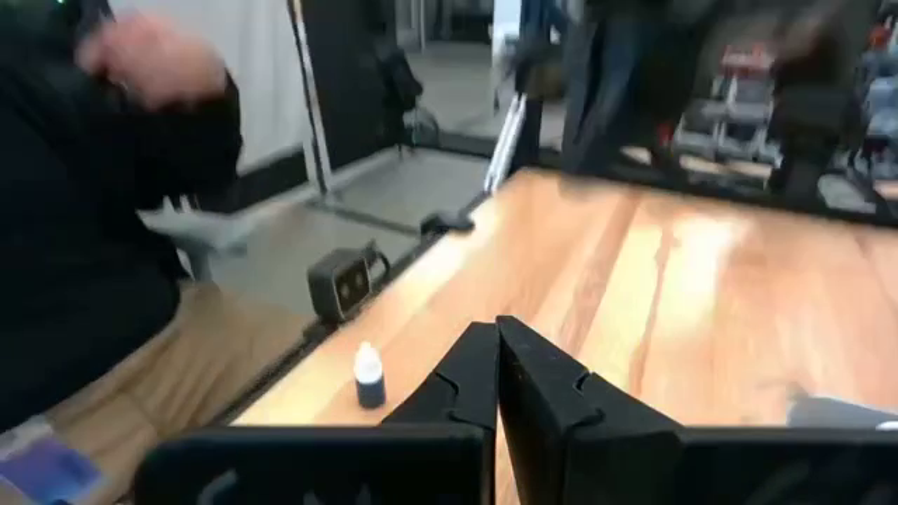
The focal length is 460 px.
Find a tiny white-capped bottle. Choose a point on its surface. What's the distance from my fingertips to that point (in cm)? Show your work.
Where the fingertips would meet: pixel (495, 333), depth: about 10.9 cm
Tiny white-capped bottle: pixel (369, 366), depth: about 28.8 cm
Forward = object depth - fingertip depth = 28.8 - 10.9 = 17.9 cm
Right of the fingertips: about -6.2 cm
Down from the fingertips: about 5.2 cm
Total distance = sqrt(forward^2 + right^2 + down^2) = sqrt(17.9^2 + (-6.2)^2 + 5.2^2) = 19.6 cm
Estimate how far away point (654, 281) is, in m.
0.440
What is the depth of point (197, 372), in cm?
61.7
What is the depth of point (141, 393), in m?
0.588
